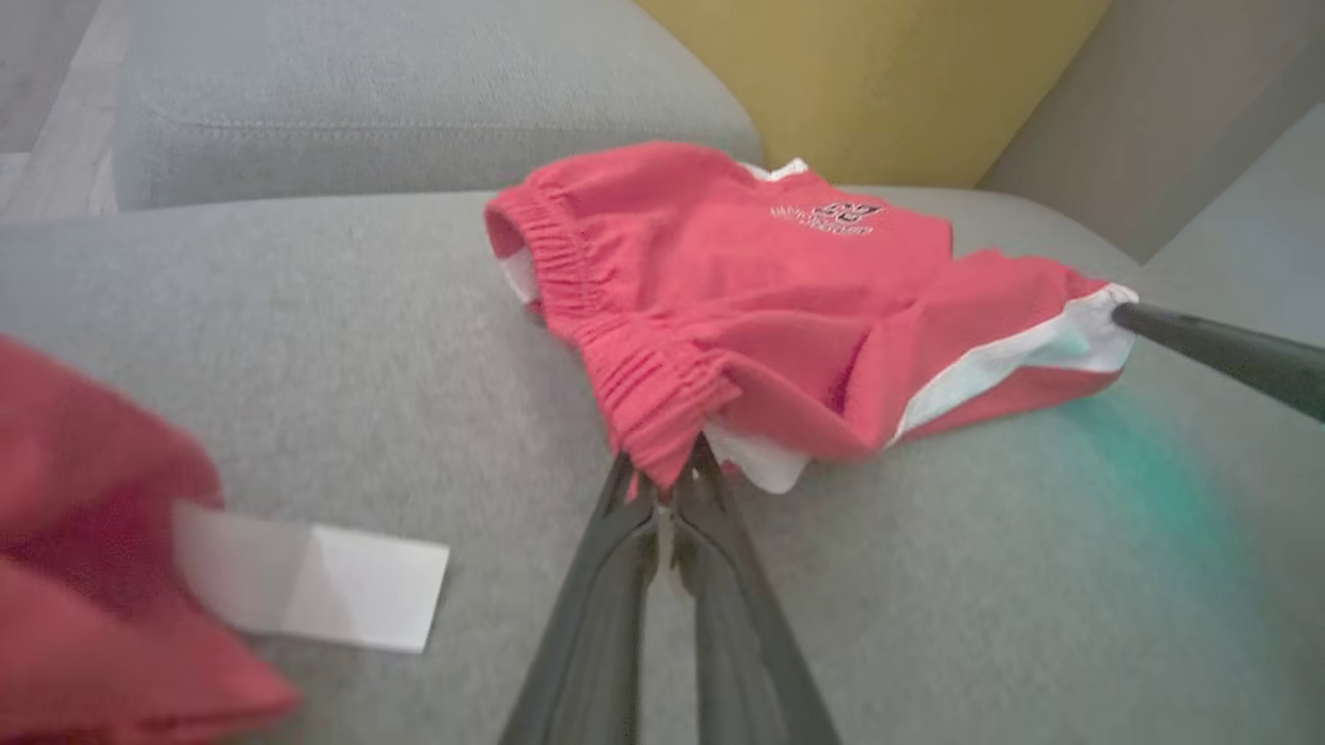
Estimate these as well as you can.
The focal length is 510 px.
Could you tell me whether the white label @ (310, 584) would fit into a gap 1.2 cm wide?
no
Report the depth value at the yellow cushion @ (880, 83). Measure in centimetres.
Maybe 49.1 cm.
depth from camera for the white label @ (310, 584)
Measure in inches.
Estimated at 4.6 in.
